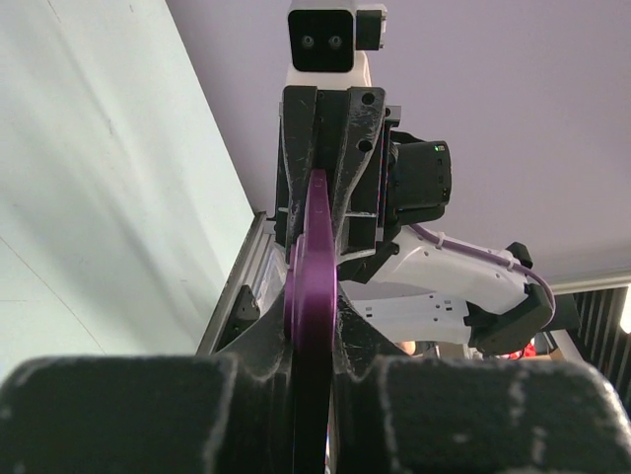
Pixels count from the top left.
> What's the camera's distance to pixel (531, 39) (inches)?
22.5
> What's the z-distance of pixel (376, 317) from the camera (inches)?
20.1
> Distance of pixel (108, 352) from the lens (inches)?
13.8
> between pixel (480, 158) and pixel (47, 189) which is further from camera
pixel (480, 158)
> Depth to pixel (181, 175), please. Give it in inches.
20.7
> How far off is pixel (498, 432) from whoever took this picture (inches)?
1.2
